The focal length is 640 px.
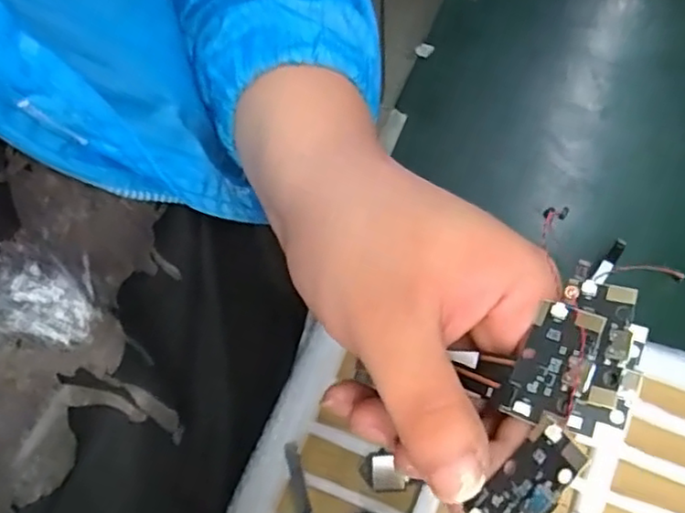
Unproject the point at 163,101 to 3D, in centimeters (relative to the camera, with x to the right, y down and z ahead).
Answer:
(-6.9, -6.1, 25.8)

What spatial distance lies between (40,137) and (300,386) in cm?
19.0

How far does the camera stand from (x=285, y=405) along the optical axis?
1.146 ft

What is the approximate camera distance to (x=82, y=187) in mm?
238

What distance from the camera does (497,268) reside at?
19.7 cm

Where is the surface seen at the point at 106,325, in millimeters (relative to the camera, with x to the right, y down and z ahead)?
(-84, 25, 248)

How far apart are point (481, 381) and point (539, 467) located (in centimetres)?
3.1

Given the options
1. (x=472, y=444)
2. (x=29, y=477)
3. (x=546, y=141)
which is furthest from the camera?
(x=546, y=141)

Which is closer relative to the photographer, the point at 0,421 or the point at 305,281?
the point at 305,281

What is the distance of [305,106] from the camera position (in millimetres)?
245

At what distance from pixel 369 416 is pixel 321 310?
3.8 cm

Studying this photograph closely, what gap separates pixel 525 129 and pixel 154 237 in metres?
0.281

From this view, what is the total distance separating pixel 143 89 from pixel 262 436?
0.187 metres

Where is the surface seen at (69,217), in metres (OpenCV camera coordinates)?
(-0.094, -0.014, 0.238)

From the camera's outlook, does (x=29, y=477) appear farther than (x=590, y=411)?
Yes

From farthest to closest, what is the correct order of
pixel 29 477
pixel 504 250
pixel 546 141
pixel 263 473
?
1. pixel 546 141
2. pixel 263 473
3. pixel 29 477
4. pixel 504 250

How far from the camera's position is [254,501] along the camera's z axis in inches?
13.32

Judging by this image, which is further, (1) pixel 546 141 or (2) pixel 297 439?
(1) pixel 546 141

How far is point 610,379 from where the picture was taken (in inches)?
7.02

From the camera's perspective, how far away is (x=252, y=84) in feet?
0.850

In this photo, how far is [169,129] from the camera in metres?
0.260

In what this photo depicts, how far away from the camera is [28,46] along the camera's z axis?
7.67 inches
